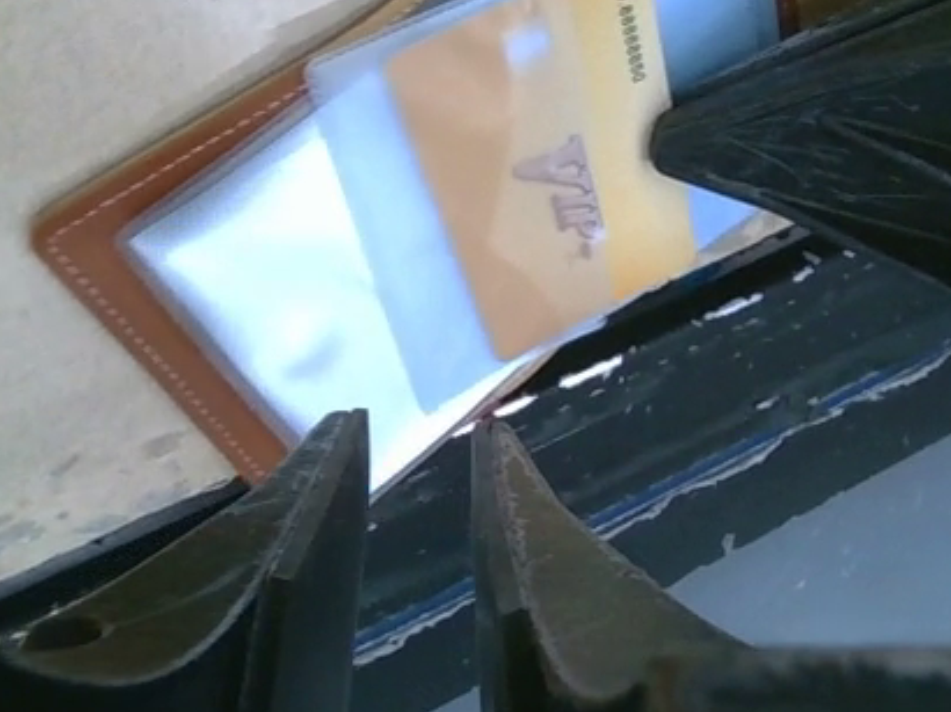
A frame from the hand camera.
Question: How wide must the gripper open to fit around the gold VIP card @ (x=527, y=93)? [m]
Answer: 0.051 metres

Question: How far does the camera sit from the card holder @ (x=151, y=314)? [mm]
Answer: 191 millimetres

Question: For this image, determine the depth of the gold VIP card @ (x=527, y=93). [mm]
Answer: 193 millimetres

